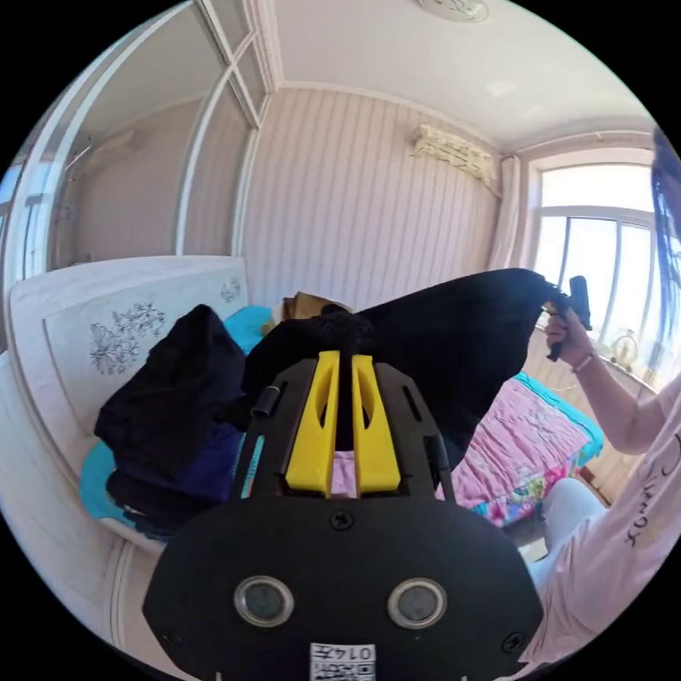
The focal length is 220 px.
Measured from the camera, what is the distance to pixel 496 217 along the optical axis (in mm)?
2150

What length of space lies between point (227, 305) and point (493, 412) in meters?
1.897

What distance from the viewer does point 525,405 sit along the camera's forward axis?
0.960 metres

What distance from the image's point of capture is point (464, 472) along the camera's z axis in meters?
0.555

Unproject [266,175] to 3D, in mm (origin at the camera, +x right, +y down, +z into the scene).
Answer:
(-790, -1737, 1818)

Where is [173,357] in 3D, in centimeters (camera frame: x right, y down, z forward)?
(-31.3, 2.8, 33.4)

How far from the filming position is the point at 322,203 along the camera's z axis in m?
2.014

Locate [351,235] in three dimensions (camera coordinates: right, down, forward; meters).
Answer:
(0.111, -1.132, 2.166)

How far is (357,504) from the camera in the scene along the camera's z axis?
0.048m

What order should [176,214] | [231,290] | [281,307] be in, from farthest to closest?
[231,290] → [176,214] → [281,307]

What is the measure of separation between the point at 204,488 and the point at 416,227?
105.73 inches

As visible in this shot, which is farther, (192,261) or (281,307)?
(192,261)

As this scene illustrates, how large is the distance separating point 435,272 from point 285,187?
1.954 m

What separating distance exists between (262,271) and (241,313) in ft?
2.304

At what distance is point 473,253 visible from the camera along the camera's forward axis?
2323 millimetres

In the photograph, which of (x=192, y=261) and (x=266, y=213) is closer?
(x=192, y=261)

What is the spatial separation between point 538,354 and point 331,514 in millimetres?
2662

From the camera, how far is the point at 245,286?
2.012 metres

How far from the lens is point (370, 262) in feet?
7.524

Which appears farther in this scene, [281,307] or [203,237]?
[203,237]

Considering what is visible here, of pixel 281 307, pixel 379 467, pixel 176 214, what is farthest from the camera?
pixel 176 214

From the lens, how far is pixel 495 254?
2.115 meters

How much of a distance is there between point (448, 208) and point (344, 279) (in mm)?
1545
